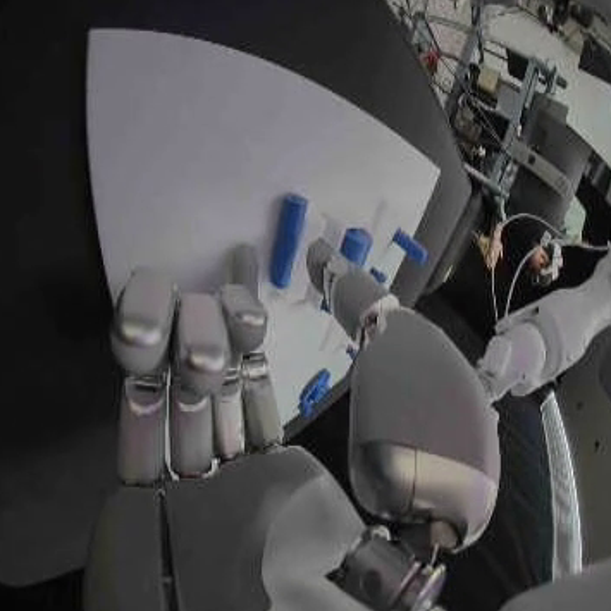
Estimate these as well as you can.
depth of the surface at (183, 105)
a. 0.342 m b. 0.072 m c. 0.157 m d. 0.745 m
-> b. 0.072 m
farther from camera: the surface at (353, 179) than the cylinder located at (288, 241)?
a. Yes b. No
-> a. Yes
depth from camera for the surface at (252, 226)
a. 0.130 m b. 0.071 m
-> a. 0.130 m
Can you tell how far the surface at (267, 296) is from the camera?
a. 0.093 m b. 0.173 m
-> b. 0.173 m
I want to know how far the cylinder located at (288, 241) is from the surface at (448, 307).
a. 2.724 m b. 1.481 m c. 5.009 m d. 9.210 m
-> a. 2.724 m
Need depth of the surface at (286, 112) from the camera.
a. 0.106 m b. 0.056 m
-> a. 0.106 m
